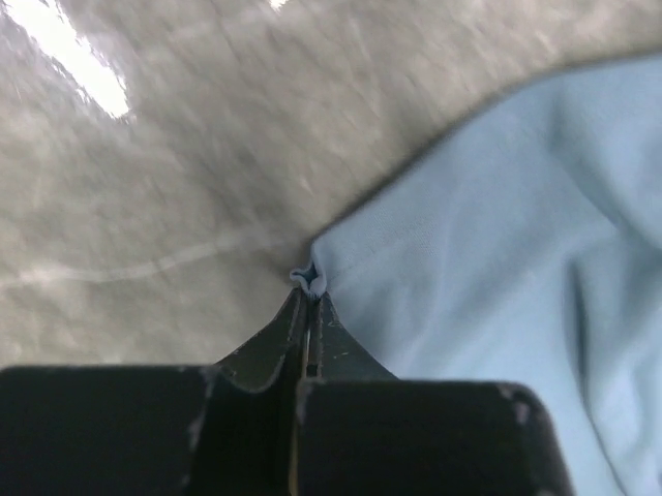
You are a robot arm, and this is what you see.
Prompt: In terms of depth, which comes first from the camera: the spot at pixel column 620, row 293 or the spot at pixel column 48, row 247?
Response: The spot at pixel column 48, row 247

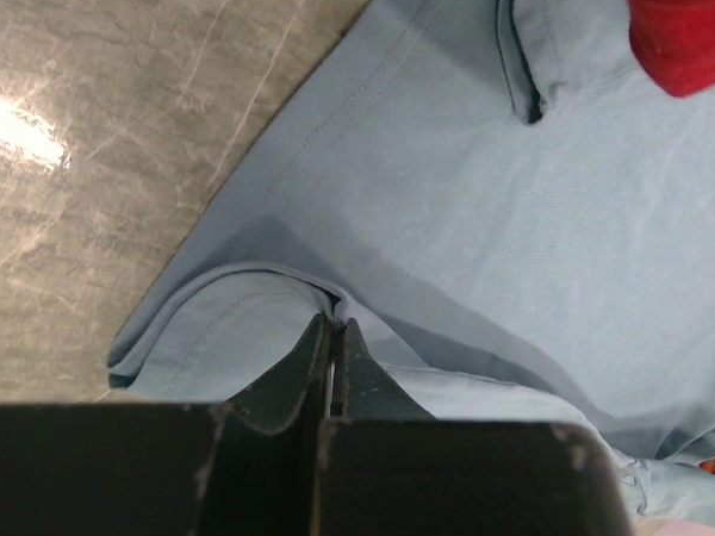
Prompt: In terms of depth, which comes first from the camera: the spot at pixel column 354, row 95 or the spot at pixel column 5, row 18?
Response: The spot at pixel column 5, row 18

